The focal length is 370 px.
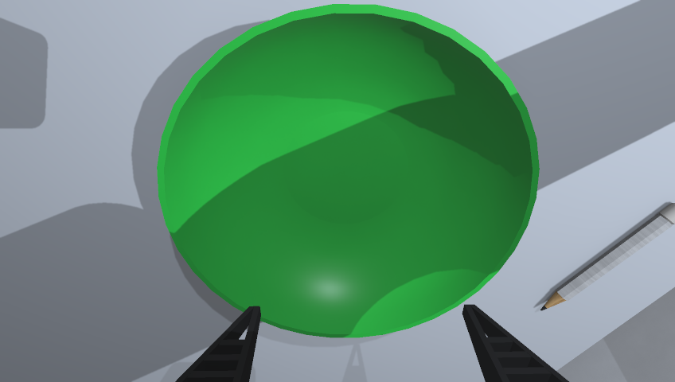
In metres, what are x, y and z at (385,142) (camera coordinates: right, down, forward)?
(0.027, -0.027, 0.202)

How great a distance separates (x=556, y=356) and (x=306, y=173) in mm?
257

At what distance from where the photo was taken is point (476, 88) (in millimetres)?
161

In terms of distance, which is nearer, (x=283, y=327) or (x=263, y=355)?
(x=283, y=327)

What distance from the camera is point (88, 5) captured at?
0.172 metres

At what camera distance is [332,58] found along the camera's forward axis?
169 mm

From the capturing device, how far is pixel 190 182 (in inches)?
7.15

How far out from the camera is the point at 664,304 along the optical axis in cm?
48.6

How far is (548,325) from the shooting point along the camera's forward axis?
0.916ft

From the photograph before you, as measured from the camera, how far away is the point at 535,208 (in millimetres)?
228

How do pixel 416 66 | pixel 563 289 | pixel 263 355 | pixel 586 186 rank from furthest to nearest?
pixel 263 355 → pixel 563 289 → pixel 586 186 → pixel 416 66

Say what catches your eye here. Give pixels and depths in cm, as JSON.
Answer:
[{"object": "bowl", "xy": [348, 170], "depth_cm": 21.0}, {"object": "pencil", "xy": [614, 256], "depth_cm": 23.7}]

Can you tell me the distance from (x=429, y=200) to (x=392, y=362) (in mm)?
157

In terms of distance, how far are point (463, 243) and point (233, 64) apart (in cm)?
15.2

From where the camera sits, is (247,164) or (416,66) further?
(247,164)

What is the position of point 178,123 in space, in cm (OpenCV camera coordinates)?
(-6.7, -2.8, 15.4)

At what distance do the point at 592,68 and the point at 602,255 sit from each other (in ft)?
0.424

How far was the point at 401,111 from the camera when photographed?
0.193 m
